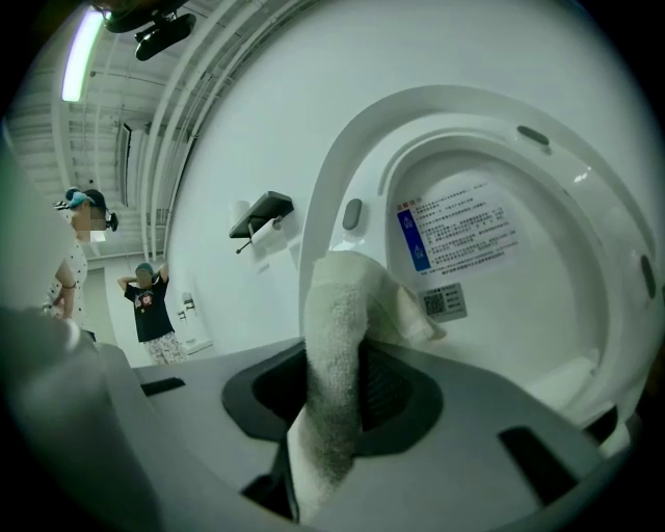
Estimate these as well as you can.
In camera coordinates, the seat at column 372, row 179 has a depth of 6.5 inches.
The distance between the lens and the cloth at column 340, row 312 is 3.4 inches.
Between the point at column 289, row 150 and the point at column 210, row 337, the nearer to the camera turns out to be the point at column 289, row 150.
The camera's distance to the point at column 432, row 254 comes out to 6.6 inches.
